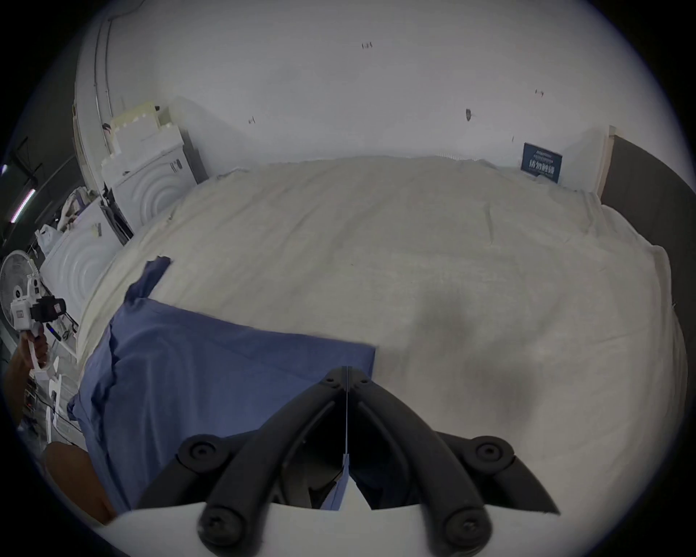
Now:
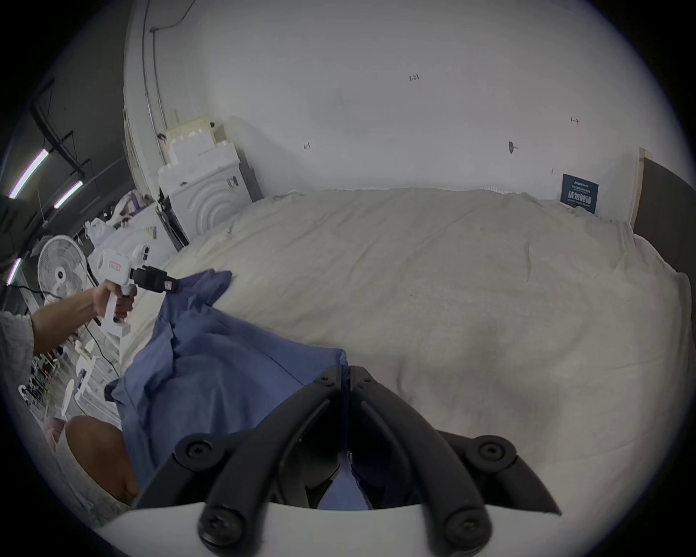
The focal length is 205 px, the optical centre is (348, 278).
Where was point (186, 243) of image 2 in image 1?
[131, 235]
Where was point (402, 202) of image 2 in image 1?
[348, 170]
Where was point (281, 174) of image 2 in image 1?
[225, 153]
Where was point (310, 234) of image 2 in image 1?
[247, 208]
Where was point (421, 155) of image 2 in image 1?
[371, 123]
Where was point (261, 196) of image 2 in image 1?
[205, 177]
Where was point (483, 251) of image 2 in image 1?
[437, 213]
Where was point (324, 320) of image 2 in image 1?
[252, 300]
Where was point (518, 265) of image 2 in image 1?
[478, 226]
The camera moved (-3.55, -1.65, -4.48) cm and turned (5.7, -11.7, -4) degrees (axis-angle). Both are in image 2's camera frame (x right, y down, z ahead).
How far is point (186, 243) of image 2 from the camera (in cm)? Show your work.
Match in image 1: (131, 235)
Lens distortion: too large to triangulate
Depth ≈ 105.6 cm
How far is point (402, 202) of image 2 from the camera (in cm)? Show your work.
Match in image 1: (348, 170)
Lens distortion: too large to triangulate
Depth ≈ 61.1 cm
